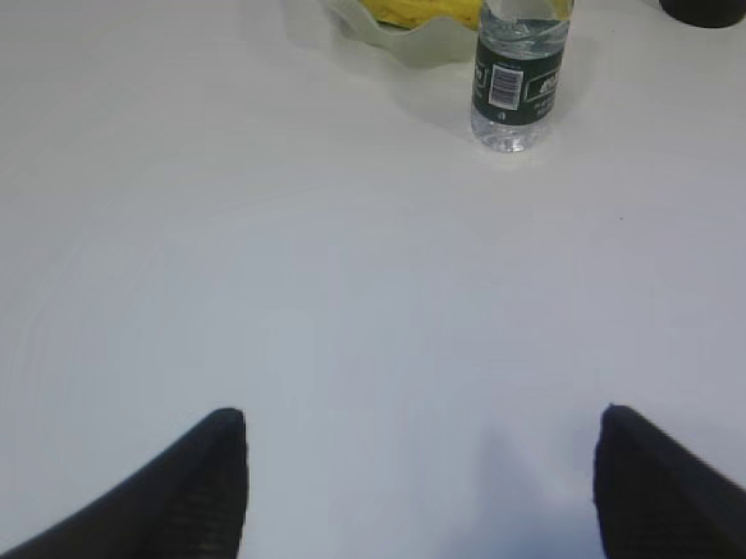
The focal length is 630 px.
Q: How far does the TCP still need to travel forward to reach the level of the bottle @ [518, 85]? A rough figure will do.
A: Around 0.35 m forward.
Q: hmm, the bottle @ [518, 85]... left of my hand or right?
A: The answer is right.
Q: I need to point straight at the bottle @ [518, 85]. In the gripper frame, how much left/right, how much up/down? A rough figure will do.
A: It's 0.07 m right and 0.05 m up in the gripper's frame.
